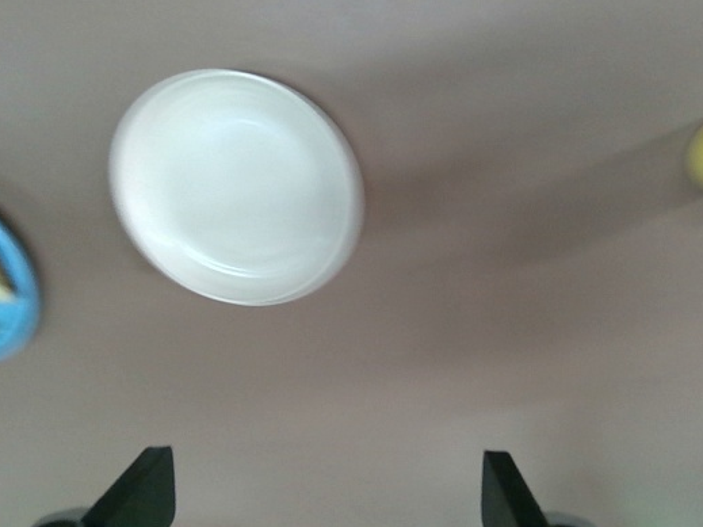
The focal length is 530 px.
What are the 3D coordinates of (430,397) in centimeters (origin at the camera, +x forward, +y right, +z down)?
(53.5, 8.1, 13.8)

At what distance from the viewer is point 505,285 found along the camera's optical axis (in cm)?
46.9

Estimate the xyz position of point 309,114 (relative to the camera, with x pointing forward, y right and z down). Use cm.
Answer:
(40.4, -3.2, -11.4)

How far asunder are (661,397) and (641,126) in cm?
27.8

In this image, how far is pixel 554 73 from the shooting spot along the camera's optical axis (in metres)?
0.39

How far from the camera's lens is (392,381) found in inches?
20.87

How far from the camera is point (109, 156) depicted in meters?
0.45

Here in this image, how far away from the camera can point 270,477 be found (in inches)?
23.98

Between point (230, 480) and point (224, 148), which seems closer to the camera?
point (224, 148)

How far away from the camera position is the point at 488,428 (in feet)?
1.79

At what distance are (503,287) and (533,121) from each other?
0.488ft

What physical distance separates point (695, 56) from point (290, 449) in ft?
1.72

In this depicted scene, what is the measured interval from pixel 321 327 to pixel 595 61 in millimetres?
323

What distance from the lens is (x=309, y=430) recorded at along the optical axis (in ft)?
1.87

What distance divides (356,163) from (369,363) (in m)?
0.20

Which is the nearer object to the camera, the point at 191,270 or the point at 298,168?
the point at 298,168

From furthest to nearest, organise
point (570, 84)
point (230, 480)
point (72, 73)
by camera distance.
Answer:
point (230, 480)
point (72, 73)
point (570, 84)

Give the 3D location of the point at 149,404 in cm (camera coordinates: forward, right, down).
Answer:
(57.4, -22.0, 15.4)

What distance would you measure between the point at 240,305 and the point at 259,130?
6.76 inches

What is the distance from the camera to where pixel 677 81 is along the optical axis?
38.2cm

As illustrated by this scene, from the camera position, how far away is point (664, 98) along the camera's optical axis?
388 millimetres

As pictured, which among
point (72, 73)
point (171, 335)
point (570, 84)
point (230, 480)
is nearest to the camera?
point (570, 84)

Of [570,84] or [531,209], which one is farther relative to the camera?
[531,209]
